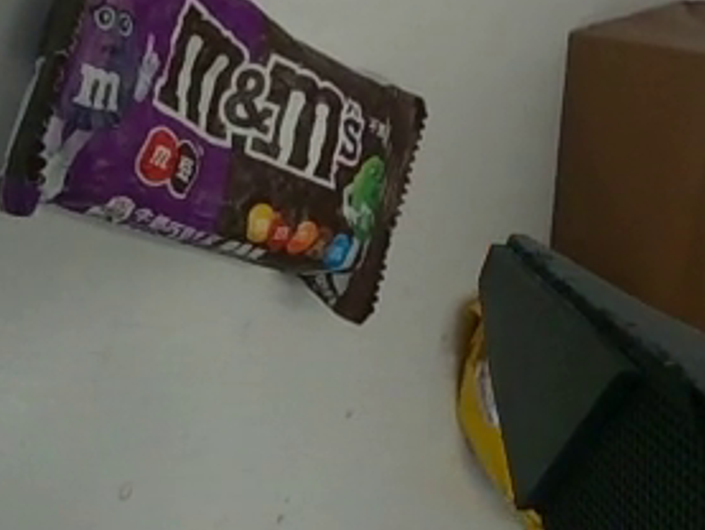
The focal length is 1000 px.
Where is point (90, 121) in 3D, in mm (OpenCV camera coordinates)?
(-45, -25, 167)

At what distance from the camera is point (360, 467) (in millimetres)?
311

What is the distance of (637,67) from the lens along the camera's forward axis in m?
0.341

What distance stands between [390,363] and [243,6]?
143 mm

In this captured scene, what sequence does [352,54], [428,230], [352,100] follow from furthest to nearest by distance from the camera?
[428,230] > [352,54] > [352,100]

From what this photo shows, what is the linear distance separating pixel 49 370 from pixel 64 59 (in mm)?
73

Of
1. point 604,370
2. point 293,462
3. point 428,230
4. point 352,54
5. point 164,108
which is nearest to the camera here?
point 604,370

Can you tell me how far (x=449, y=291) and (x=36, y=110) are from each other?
0.623 ft

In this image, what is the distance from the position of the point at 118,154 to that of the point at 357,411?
148mm

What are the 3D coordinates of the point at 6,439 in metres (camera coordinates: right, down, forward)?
(-0.070, 0.035, 0.199)

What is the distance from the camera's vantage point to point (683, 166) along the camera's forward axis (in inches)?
13.46

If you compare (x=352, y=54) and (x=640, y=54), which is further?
(x=640, y=54)

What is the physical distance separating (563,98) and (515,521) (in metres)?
0.171

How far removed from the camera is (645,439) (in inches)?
4.00

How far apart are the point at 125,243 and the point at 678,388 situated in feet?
0.459

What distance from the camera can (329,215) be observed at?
0.757 feet

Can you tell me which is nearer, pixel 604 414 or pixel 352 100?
pixel 604 414

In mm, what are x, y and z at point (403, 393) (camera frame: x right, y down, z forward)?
(15, 39, 322)

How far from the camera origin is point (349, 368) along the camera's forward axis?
0.293 meters

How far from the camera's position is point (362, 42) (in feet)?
0.843

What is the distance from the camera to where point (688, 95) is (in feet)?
1.097

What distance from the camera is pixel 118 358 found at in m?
0.218

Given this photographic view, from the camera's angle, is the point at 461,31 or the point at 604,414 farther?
the point at 461,31
